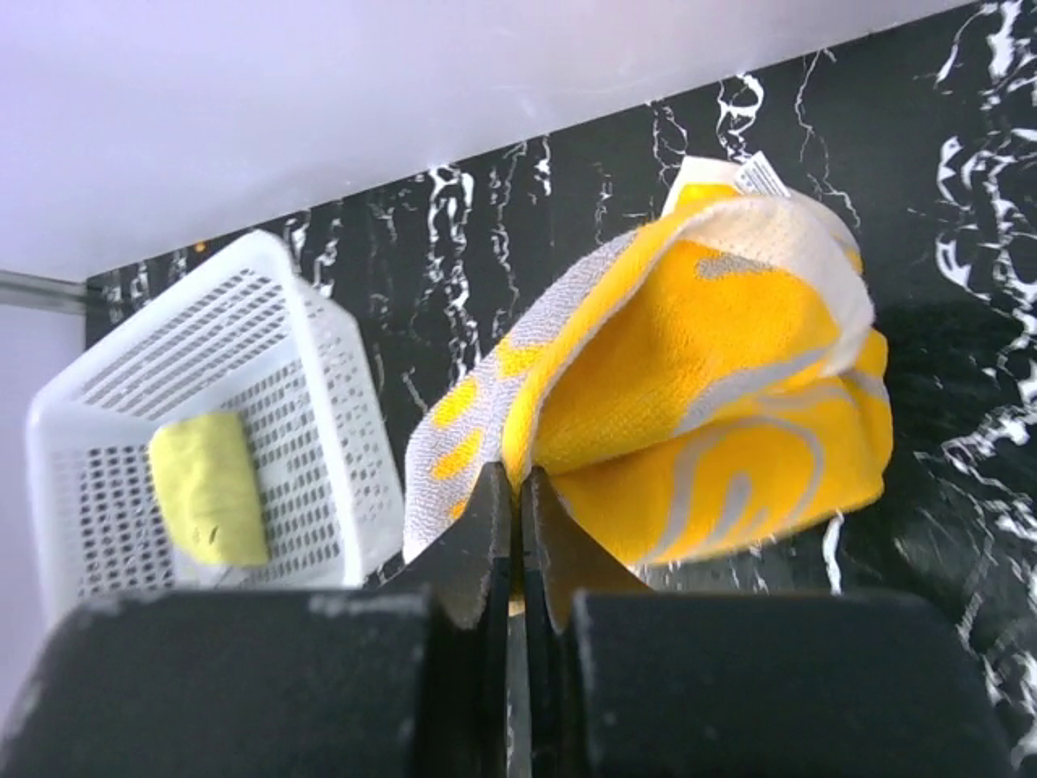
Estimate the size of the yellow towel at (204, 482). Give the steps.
True size ≈ 12.0 cm
Endpoints: (193, 418), (220, 565)
Apparent size = sqrt((220 - 193)^2 + (565 - 418)^2) = 149 px
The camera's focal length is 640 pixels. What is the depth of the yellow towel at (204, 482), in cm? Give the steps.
Depth = focal length * true size / apparent size = 640 * 12.0 / 149 = 51.5 cm
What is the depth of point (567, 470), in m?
0.15
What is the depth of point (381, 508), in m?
0.42
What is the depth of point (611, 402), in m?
0.15
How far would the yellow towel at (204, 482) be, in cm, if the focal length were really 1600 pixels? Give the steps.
Depth = focal length * true size / apparent size = 1600 * 12.0 / 149 = 128.9 cm
